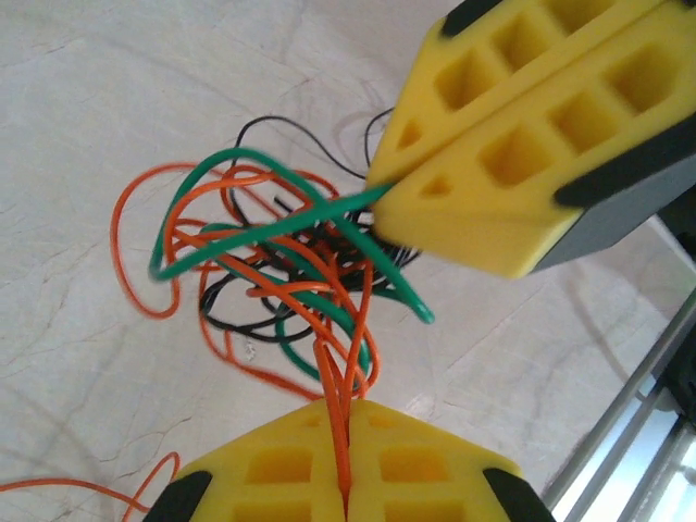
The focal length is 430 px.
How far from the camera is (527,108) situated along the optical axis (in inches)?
3.03

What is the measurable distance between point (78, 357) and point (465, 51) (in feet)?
0.577

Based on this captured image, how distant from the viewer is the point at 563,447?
0.258 meters

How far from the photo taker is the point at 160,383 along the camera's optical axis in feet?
0.590

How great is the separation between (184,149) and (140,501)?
15.6 cm

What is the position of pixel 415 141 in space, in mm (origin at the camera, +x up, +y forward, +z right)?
(25, 87, 15)

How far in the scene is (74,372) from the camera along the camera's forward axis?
168 mm

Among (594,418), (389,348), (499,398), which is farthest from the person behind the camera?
(594,418)

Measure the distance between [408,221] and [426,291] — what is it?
0.541 ft

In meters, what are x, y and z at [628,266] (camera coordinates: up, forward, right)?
(-0.004, 0.330, 0.224)

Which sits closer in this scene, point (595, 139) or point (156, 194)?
point (595, 139)

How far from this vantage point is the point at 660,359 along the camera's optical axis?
0.318 meters

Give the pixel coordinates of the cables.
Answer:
[272, 256]

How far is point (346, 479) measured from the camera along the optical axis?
0.062m

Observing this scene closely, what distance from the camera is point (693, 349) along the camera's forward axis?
1.097 ft

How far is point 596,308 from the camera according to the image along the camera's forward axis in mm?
302

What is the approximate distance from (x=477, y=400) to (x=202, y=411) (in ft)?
0.493

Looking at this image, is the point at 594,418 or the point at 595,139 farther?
the point at 594,418
